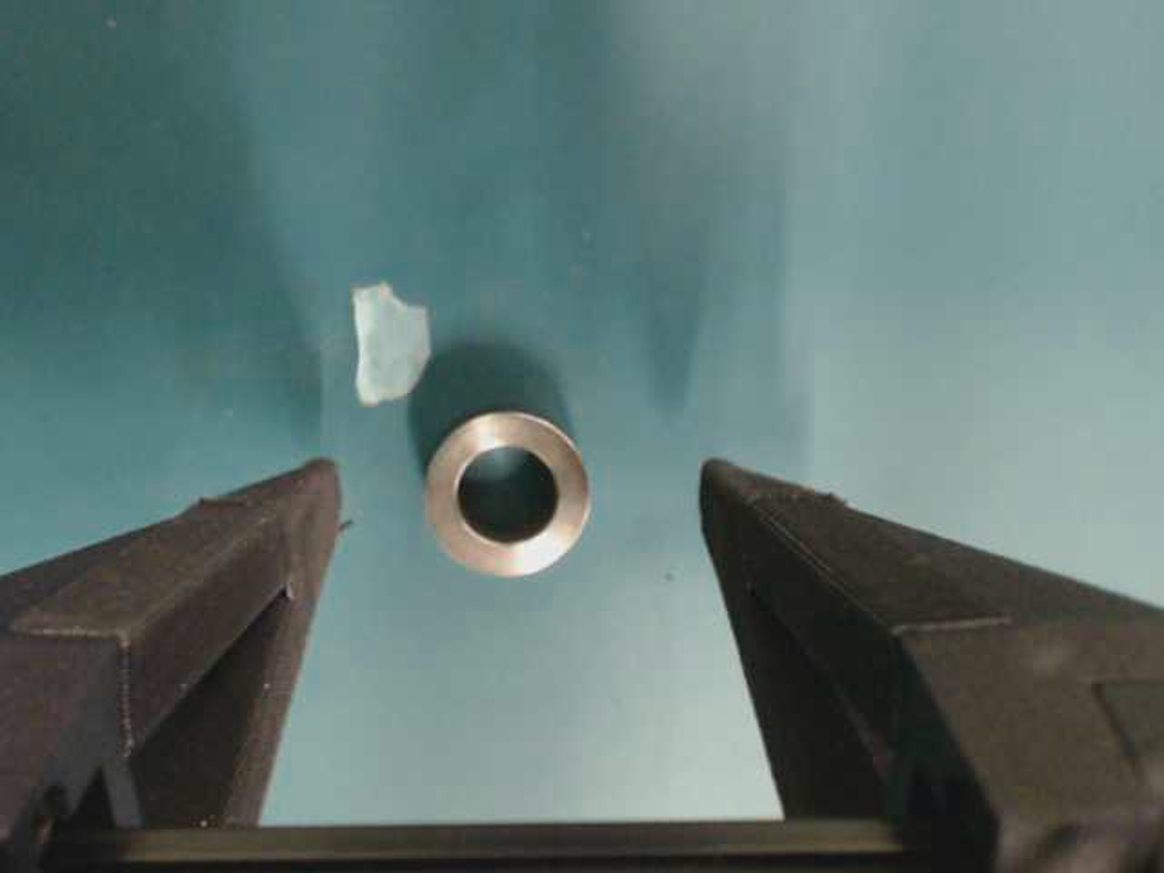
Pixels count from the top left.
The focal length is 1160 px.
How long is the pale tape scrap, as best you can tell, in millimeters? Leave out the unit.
18
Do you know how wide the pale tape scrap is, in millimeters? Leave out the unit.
12
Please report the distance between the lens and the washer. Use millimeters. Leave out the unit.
185
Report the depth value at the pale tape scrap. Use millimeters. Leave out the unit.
181
